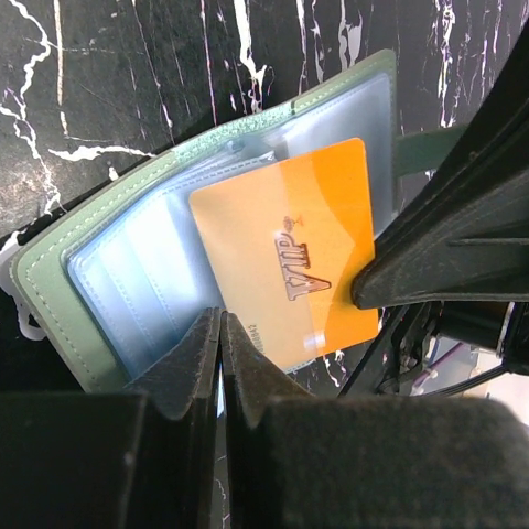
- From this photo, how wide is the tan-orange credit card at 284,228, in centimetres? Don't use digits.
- five centimetres
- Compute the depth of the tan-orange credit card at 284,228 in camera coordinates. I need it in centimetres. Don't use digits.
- fourteen centimetres
